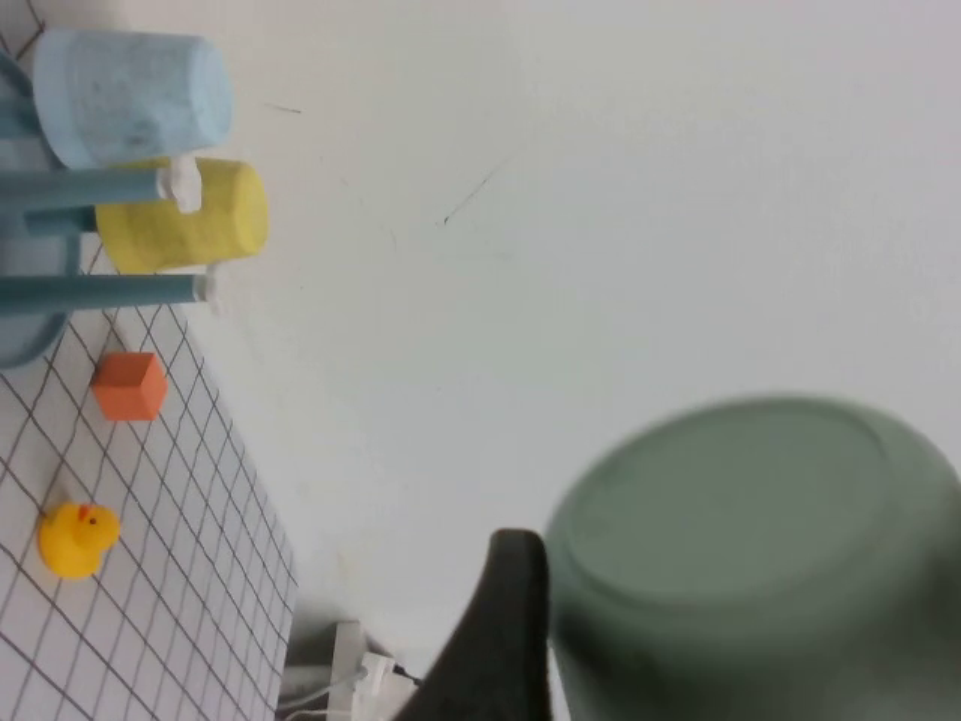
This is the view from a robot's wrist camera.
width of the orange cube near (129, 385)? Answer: 5.4 cm
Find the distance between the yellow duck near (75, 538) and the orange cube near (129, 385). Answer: 11.7 cm
